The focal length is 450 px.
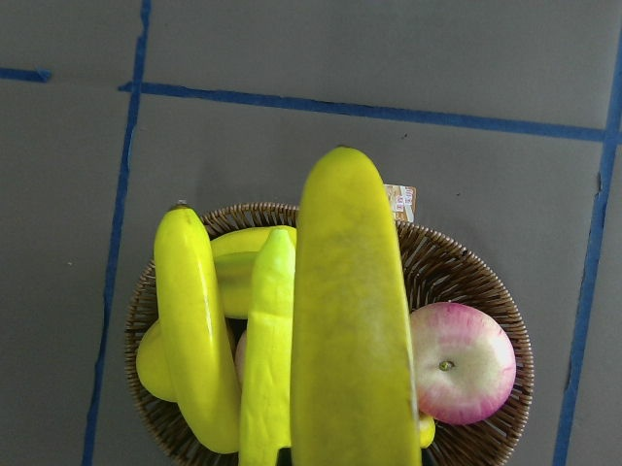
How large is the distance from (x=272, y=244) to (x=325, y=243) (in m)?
0.170

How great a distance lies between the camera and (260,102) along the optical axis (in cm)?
39.1

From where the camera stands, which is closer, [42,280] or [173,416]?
[173,416]

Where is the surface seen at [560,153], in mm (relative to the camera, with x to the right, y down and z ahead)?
(198, -62, 359)

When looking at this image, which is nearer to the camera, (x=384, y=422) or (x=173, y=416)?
(x=384, y=422)

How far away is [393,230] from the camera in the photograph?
12.8 centimetres

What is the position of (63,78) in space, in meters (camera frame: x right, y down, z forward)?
(-0.230, -0.142, 0.416)

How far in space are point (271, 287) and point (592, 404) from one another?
0.281m

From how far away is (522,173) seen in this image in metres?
0.363

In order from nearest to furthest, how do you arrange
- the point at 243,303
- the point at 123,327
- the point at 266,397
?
1. the point at 266,397
2. the point at 243,303
3. the point at 123,327

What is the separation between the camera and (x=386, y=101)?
1.236 feet

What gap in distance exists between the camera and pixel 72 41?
0.414 meters

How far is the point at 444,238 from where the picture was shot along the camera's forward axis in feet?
1.075

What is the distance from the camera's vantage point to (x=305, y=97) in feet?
1.266

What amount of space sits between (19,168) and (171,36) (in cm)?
19.0

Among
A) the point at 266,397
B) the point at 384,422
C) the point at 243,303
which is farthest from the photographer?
the point at 243,303

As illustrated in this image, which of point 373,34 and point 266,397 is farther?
point 373,34

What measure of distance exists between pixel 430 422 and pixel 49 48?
460 millimetres

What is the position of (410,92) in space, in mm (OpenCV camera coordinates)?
(82, -116, 374)

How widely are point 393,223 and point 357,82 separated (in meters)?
0.279

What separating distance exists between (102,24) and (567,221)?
0.438m

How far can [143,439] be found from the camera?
406 millimetres

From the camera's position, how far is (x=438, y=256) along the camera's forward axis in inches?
13.37
